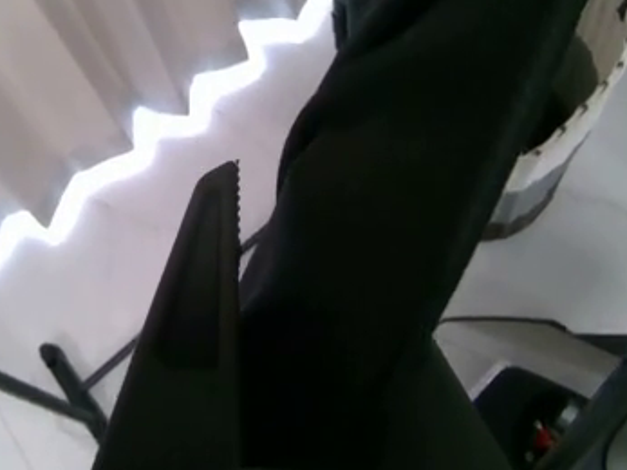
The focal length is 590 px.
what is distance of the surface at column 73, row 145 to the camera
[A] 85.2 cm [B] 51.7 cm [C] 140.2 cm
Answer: [C] 140.2 cm
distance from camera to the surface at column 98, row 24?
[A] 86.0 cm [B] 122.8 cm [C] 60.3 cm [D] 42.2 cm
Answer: [B] 122.8 cm
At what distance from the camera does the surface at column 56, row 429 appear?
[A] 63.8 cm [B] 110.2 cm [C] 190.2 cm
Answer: [B] 110.2 cm
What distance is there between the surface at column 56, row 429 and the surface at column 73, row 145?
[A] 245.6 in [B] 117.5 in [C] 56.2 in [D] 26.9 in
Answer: [D] 26.9 in
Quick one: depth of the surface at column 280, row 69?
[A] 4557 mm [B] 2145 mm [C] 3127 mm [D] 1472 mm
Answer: [D] 1472 mm
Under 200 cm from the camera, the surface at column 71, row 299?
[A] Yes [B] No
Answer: [A] Yes
